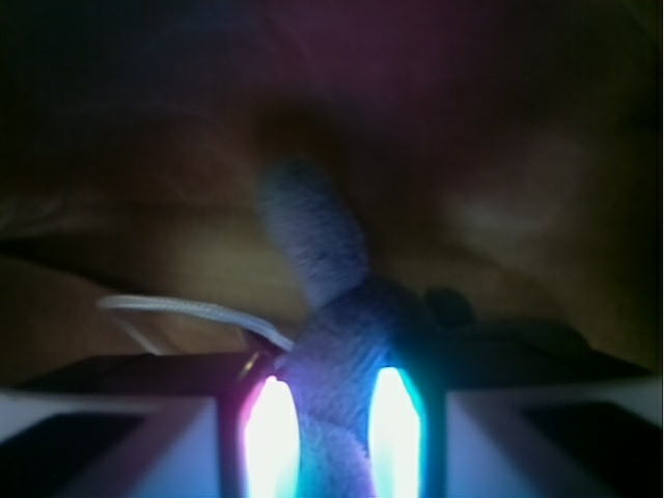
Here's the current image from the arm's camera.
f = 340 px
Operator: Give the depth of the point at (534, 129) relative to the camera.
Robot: approx. 0.090 m
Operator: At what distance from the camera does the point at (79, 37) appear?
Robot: approx. 0.097 m
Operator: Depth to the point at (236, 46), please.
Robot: approx. 0.094 m
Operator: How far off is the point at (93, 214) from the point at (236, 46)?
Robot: approx. 0.063 m
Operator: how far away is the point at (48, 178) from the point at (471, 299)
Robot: approx. 0.126 m
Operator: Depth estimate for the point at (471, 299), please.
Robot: approx. 0.090 m
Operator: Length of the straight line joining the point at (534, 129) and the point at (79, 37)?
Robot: approx. 0.137 m
